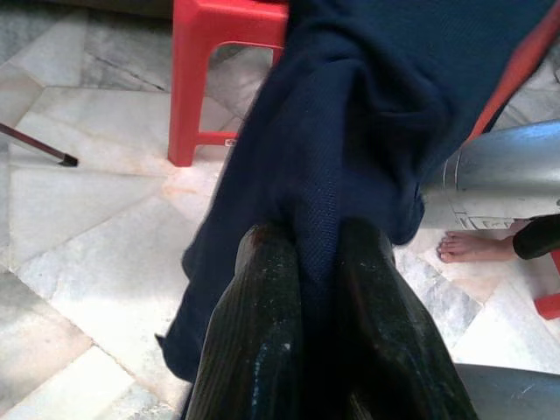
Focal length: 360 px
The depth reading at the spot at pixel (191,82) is 633 mm.
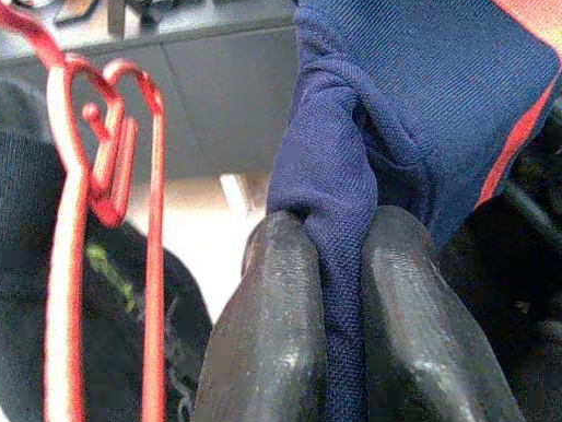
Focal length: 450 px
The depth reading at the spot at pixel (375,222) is 81 mm.
